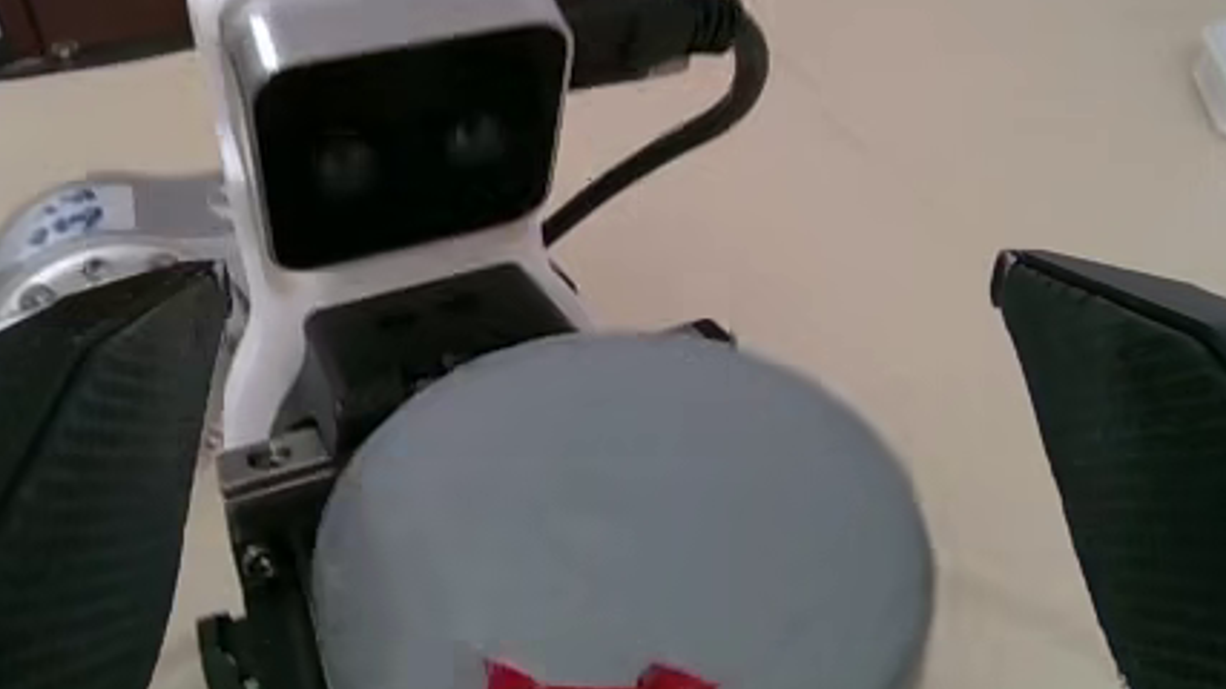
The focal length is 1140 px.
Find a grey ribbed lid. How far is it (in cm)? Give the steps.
Location: (587, 512)
Opposite edges: (317, 608), (928, 608)
Size in pixels = 928 - 317 = 611 px
Real size ≈ 4.1 cm
Distance from the camera = focal length · real size / size in pixels = 1140 · 4.1 / 611 = 7.6 cm
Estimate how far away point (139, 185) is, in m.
0.228
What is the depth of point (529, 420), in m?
0.087
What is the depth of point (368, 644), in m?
0.074
